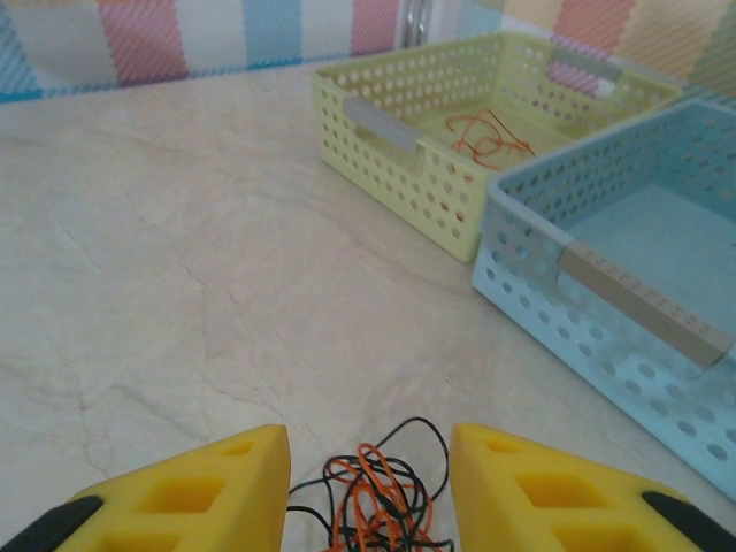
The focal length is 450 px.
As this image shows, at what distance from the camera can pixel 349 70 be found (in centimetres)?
40.6

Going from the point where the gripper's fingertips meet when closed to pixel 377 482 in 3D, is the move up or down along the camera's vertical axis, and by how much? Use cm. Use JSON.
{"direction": "down", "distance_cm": 4.7}

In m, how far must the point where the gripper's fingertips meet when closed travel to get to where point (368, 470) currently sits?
0.097

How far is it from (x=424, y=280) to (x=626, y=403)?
144 millimetres

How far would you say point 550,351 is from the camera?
0.283m

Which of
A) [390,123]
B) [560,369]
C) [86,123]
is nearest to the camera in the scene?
[560,369]

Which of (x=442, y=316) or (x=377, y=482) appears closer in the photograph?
(x=377, y=482)

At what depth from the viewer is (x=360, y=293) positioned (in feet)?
1.013

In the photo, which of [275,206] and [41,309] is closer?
[41,309]

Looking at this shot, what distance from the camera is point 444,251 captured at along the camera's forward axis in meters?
0.348

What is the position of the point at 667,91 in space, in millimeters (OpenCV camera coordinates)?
(284, -173, 416)

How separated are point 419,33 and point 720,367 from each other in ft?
2.342

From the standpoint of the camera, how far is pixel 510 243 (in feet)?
0.880

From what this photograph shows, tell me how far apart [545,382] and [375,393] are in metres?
0.102

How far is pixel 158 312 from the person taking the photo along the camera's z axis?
11.21 inches

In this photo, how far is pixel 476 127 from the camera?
0.509 m

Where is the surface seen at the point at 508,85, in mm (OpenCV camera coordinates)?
(175, -230, 538)

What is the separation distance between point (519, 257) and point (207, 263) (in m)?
0.209

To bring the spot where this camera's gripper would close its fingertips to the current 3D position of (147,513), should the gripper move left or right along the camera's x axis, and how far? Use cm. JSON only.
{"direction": "left", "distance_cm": 3.0}

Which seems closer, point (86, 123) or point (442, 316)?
point (442, 316)

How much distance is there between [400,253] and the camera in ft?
1.125

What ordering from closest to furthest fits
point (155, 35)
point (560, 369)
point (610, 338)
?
point (610, 338) < point (560, 369) < point (155, 35)

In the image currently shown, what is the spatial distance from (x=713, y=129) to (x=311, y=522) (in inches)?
17.63

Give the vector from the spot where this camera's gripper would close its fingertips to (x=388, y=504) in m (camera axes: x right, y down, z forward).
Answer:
(0.008, 0.053, 0.081)

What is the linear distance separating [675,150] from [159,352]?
466 mm

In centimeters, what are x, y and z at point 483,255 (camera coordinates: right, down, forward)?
(7.9, -1.4, 29.4)

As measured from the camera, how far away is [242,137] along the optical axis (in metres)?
0.460
